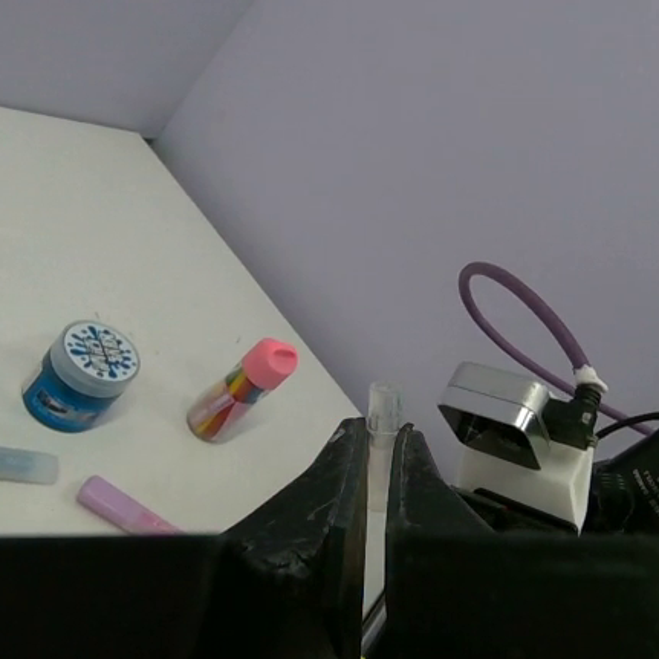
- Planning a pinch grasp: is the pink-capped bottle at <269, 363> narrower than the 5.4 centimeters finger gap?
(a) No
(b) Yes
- (b) Yes
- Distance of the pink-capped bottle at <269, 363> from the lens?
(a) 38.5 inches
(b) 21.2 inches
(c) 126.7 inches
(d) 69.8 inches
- (b) 21.2 inches
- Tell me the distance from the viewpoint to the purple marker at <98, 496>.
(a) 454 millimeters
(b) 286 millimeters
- (a) 454 millimeters
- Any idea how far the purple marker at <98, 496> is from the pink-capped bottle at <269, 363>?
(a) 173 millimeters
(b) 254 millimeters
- (a) 173 millimeters
